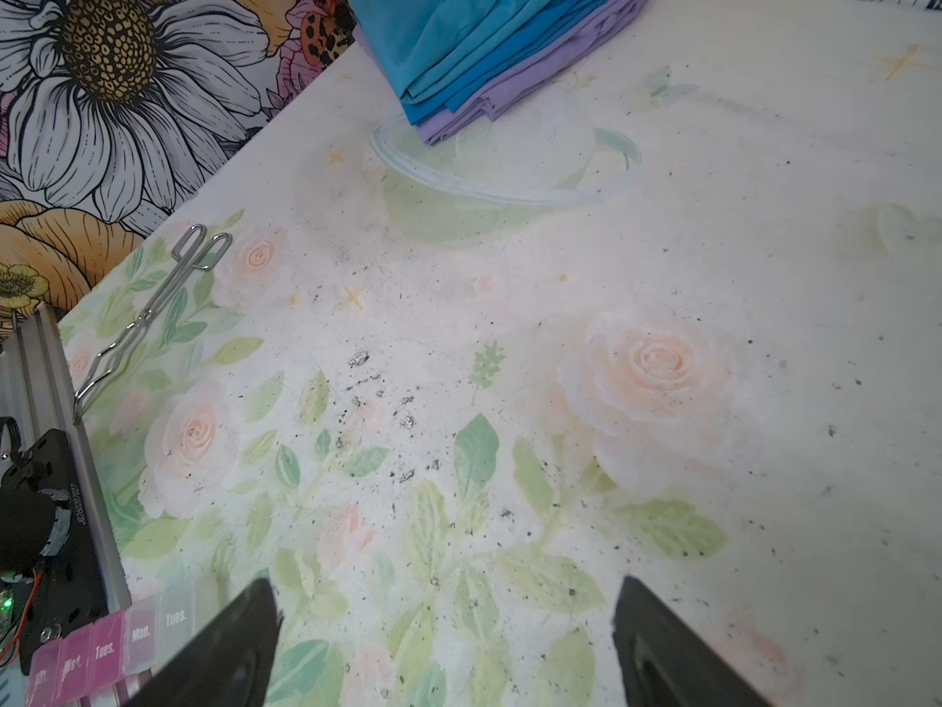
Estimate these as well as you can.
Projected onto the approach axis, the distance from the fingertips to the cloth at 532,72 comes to 0.377 metres.
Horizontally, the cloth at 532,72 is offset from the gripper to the right.
